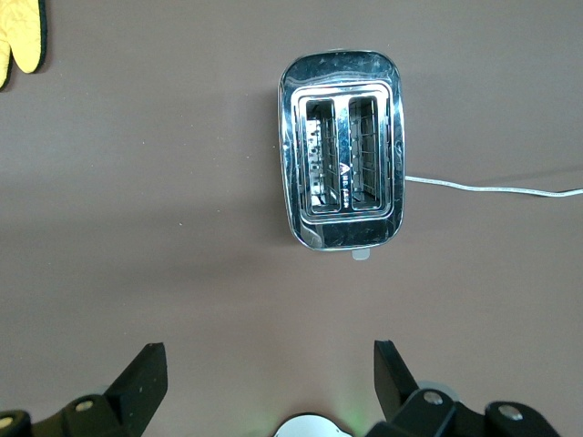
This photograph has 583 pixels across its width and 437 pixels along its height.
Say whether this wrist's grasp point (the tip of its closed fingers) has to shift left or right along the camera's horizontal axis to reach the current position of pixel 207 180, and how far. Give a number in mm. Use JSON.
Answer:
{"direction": "left", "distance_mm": 142}

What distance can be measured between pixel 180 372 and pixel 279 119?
0.544 metres

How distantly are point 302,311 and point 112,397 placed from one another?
0.578 meters

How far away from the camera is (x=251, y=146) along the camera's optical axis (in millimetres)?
612

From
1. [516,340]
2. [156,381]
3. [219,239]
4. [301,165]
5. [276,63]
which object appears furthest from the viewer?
[516,340]

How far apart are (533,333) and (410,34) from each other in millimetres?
608

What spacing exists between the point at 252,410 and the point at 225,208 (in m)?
0.421

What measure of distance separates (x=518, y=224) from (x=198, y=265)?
595mm

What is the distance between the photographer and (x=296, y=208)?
0.454 m

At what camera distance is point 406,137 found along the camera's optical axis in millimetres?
611

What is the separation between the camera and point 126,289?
2.173 feet

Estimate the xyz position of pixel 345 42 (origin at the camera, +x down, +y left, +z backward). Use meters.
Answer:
(-0.294, -0.086, -0.580)

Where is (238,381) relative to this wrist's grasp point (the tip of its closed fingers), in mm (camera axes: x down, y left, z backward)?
(263, 101, -540)

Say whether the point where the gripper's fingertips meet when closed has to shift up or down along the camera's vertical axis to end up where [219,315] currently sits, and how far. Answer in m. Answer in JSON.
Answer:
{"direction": "down", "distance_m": 0.123}

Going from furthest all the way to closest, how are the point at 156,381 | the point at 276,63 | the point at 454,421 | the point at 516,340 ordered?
the point at 516,340 > the point at 276,63 > the point at 156,381 > the point at 454,421

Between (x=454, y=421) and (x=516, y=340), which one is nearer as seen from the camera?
(x=454, y=421)

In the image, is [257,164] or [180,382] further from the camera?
[180,382]

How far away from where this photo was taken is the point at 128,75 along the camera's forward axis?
1.929 feet

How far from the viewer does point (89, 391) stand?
2.314 ft

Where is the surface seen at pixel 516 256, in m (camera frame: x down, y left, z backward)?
(0.068, -0.417, -0.653)

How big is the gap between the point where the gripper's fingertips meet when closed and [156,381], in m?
0.051

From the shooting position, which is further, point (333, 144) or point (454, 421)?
point (333, 144)

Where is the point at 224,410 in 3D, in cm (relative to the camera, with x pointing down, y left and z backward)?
(39.0, 14.2, -71.7)

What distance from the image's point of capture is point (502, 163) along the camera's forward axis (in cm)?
61.9

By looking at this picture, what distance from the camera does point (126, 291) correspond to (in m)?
0.664

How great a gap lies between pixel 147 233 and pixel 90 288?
158 mm

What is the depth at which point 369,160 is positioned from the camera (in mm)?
483
